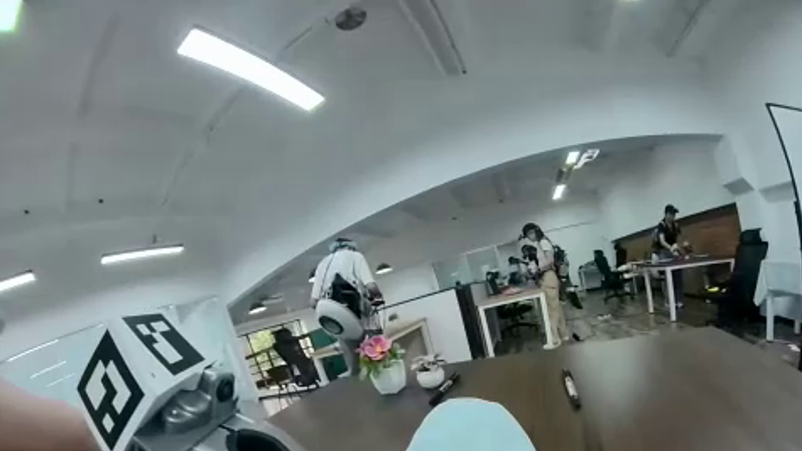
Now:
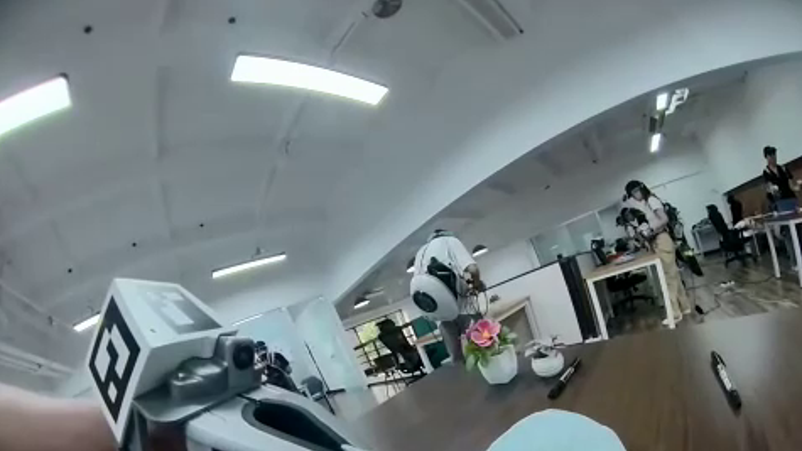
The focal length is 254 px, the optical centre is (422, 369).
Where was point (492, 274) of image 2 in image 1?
[392, 294]
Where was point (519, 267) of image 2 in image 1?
[418, 290]
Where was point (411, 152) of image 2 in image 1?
[332, 164]
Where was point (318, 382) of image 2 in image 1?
hidden
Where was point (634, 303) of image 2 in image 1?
[519, 329]
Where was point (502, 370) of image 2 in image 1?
[391, 382]
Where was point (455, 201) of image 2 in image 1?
[365, 219]
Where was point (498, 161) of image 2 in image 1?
[413, 188]
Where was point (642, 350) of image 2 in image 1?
[507, 367]
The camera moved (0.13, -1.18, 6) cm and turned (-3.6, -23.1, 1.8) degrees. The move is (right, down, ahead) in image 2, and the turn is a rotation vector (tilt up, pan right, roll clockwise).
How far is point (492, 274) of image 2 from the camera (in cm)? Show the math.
Same point in image 1: (392, 294)
Lens distortion: small
Corrected for the turn = (392, 294) rotated by (3.6, 23.1, -1.8) degrees = (494, 273)
Disparity in x = 494 − 492 = 2 px, too small to triangulate
Estimated depth ≈ 467.3 cm
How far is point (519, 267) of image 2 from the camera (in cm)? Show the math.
Same point in image 1: (418, 290)
Lens distortion: small
Corrected for the turn = (418, 290) rotated by (3.6, 23.1, -1.8) degrees = (524, 263)
Disparity in x = 524 − 519 = 5 px, too small to triangulate
Estimated depth ≈ 449.8 cm
